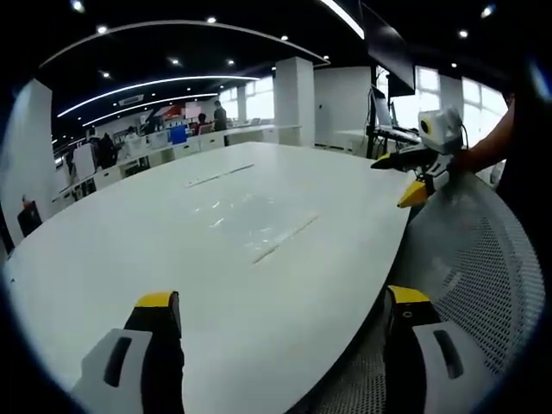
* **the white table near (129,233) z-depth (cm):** 32.2
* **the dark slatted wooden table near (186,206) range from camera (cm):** No dark slatted wooden table in view.
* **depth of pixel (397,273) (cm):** 23.6
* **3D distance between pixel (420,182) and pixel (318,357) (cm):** 25.5
